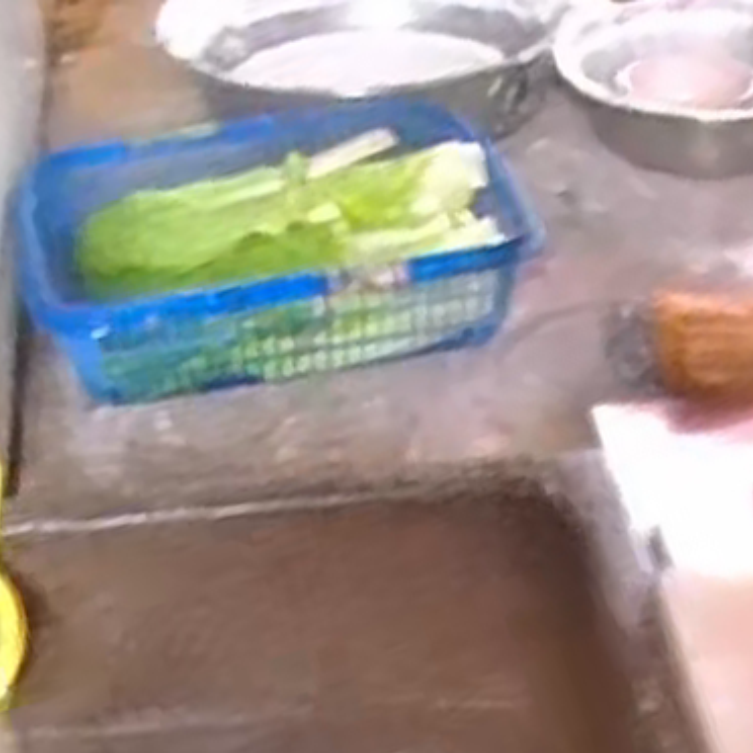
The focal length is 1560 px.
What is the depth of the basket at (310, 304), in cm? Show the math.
Edge pixels: (20, 288), (527, 204)
Real size ≈ 37.8 cm
Apparent size = √((527 − 20)² + (288 − 204)²) = 514 px
Depth = focal length × real size / apparent size = 1560 × 37.8 / 514 = 114.7 cm
